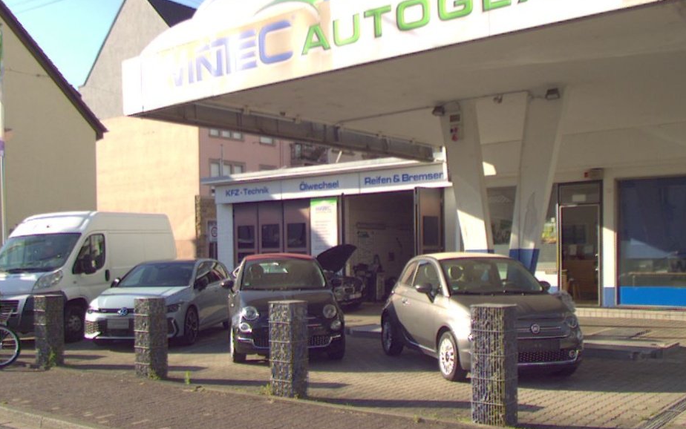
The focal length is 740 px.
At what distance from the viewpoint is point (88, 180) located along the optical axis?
3518 cm

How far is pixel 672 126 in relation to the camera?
614 inches

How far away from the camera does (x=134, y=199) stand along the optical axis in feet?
145

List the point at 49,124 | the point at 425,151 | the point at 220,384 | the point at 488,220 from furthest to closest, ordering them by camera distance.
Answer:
the point at 49,124 → the point at 425,151 → the point at 488,220 → the point at 220,384

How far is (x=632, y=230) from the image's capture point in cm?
1674

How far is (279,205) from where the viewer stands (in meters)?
23.7

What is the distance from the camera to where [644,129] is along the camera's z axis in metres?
15.9

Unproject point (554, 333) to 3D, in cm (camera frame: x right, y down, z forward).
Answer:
(240, 133, 858)

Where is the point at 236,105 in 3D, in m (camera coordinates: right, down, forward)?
(-1.76, -1.73, 12.19)

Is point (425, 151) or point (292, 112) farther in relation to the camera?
point (425, 151)

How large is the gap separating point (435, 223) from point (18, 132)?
21.0m

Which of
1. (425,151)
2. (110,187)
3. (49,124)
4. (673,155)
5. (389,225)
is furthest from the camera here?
(110,187)

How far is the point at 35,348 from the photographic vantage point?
42.0ft

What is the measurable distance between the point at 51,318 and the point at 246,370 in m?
3.06

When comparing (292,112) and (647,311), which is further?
(647,311)

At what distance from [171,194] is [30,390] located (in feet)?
112

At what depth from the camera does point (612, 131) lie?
1632 centimetres

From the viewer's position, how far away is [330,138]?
15.2 meters

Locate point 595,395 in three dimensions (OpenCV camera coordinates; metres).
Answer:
(2.58, 1.81, 7.70)

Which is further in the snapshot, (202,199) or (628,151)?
(202,199)

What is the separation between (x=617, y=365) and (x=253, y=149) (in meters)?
36.2

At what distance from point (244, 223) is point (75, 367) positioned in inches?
565

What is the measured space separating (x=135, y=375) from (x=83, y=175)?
27.4m
